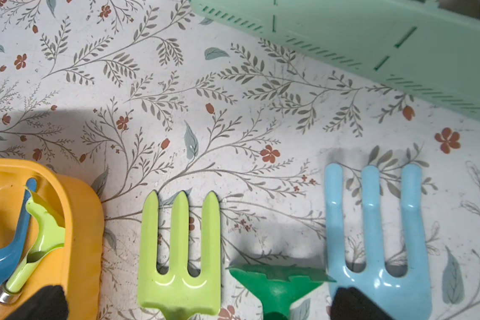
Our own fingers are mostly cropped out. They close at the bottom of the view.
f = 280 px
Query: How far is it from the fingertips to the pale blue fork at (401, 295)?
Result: 181 millimetres
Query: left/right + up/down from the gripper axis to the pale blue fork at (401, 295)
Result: right: 139 millimetres, down: 92 millimetres
